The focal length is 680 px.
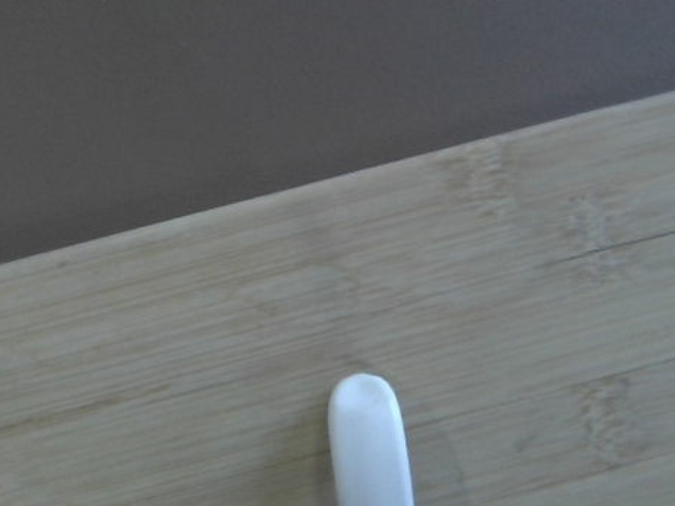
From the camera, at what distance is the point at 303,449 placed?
167 mm

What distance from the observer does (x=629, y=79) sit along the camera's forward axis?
179mm

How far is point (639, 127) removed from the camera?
0.167m

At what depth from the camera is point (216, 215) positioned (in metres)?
0.165

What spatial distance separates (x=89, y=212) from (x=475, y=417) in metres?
0.111

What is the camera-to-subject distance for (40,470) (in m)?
0.165

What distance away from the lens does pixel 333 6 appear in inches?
6.91

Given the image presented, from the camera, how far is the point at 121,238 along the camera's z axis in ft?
0.540

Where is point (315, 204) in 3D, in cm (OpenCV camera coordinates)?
(-0.5, -1.2, 16.6)

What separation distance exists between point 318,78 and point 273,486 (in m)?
0.103

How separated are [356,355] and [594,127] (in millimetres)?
81

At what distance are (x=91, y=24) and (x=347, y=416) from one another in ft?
0.389

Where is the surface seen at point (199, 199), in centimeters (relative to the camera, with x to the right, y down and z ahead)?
(-3.6, -1.4, 17.6)

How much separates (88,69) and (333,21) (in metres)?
0.065

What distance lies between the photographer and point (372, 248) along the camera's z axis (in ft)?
0.545

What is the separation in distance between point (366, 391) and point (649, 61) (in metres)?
0.114

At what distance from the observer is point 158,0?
17.4cm

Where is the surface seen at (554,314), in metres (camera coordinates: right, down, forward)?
(0.053, 0.015, 0.168)
